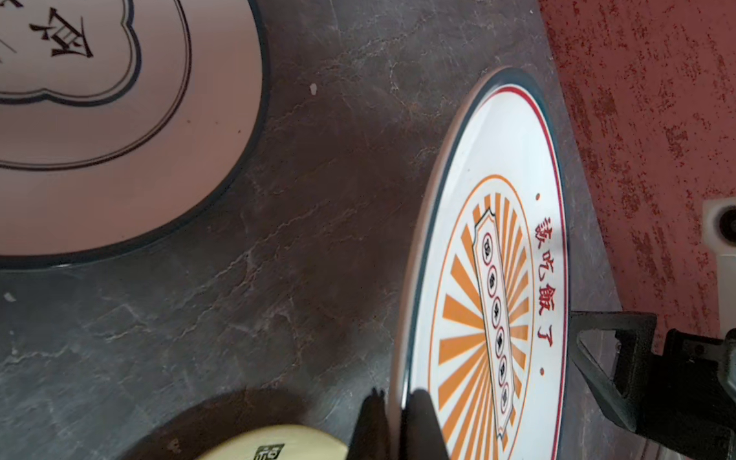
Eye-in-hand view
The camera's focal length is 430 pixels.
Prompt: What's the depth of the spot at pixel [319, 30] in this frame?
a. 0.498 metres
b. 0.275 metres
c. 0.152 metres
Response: b. 0.275 metres

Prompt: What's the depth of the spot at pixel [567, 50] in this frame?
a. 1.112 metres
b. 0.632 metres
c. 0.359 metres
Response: b. 0.632 metres

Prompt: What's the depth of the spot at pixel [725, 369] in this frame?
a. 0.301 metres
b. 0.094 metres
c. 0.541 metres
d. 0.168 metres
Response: d. 0.168 metres

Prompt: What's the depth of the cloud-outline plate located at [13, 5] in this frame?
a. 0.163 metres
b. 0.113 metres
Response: a. 0.163 metres

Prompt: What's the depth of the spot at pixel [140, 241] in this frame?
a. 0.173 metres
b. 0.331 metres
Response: a. 0.173 metres

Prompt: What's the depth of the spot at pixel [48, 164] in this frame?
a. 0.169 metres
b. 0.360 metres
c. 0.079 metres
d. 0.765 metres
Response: a. 0.169 metres

